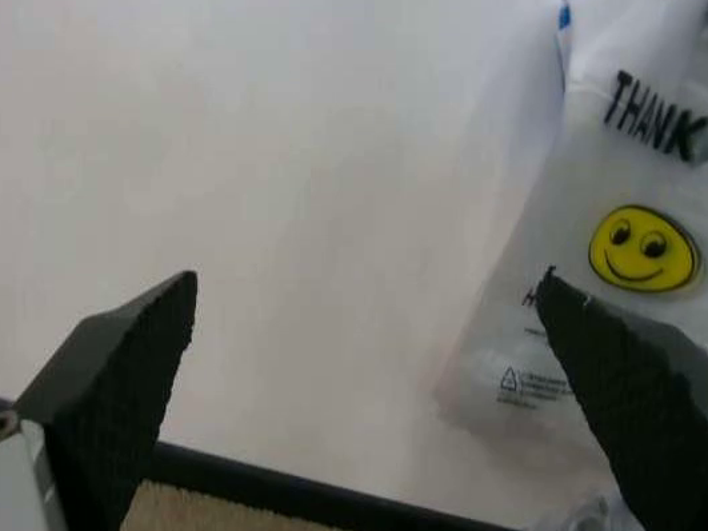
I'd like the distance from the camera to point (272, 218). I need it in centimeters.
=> ~44.7 centimetres
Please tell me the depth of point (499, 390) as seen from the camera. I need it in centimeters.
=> ~41.4 centimetres
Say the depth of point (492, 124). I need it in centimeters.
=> ~42.2 centimetres
